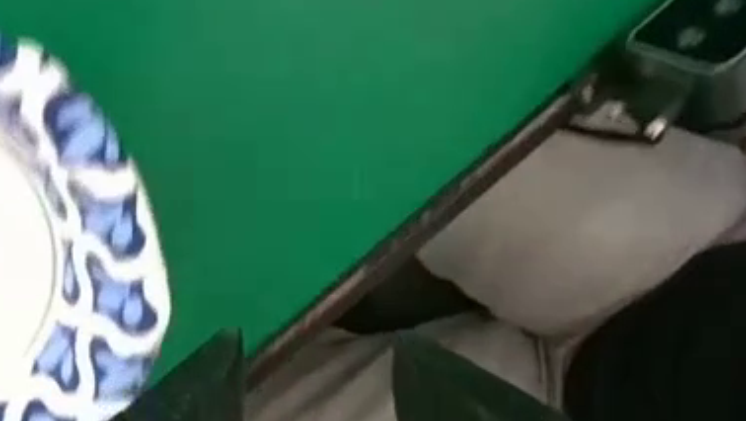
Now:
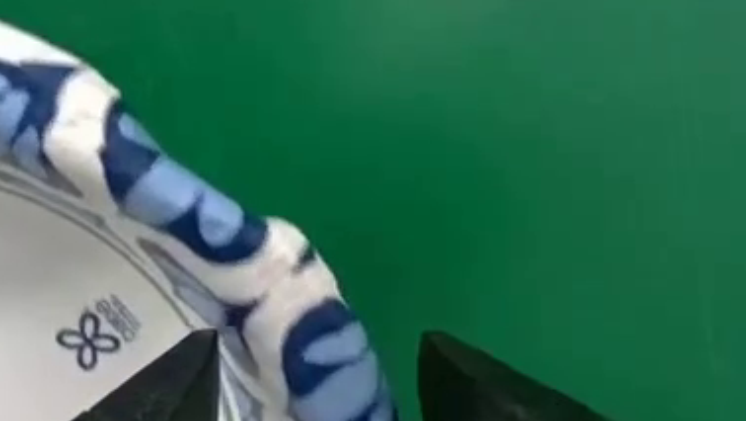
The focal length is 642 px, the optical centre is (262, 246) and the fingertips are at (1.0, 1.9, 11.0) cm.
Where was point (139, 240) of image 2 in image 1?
out of view
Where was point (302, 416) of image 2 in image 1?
[72, 161]
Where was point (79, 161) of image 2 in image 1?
out of view
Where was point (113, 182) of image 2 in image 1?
out of view
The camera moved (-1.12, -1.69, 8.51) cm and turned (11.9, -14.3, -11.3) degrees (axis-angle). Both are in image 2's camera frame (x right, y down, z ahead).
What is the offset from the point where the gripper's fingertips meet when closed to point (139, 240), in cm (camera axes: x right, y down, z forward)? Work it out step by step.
Match in image 1: out of view, so can't triangulate
Depth ≈ 10.6 cm
Right of the camera = (x − centre x) × depth / focal length = (139 − 262) × 10.6 / 642 = -2.0 cm
Down from the camera = (y − centre y) × depth / focal length = (240 − 246) × 10.6 / 642 = -0.1 cm
Offset = (right, down, depth) − fingertips = (-2.0, -0.1, 10.6) − (1.0, 1.9, 11.0) = (-3.0, -2.0, -0.4) cm
Is that point where the fingertips would close? no
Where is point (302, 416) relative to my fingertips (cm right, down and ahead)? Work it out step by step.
Match in image 1: (72, 161)
Lens distortion: small
Corrected for the turn = (72, 161) rotated by (-11.9, 14.3, 11.3) degrees = (244, 277)
Shift in y = 277 − 416 = -139 px
Pixels from centre = 277 − 246 = 31 px
Depth = (focal length × move down − pixels from centre × move ahead) / shift = (642 × (-1.69) − 31 × 8.51) / (-139) = (-1084.98 − 263.81) / (-139) = -1348.79 / (-139) = 9.7 cm
Right of the camera = (x − centre x) × depth / focal length = (302 − 262) × 9.7 / 642 = 0.6 cm
Down from the camera = (y − centre y) × depth / focal length = (416 − 246) × 9.7 / 642 = 2.6 cm
Offset = (right, down, depth) − fingertips = (0.6, 2.6, 9.7) − (1.0, 1.9, 11.0) = (-0.4, 0.7, -1.3) cm
Is that point where the fingertips would close? yes
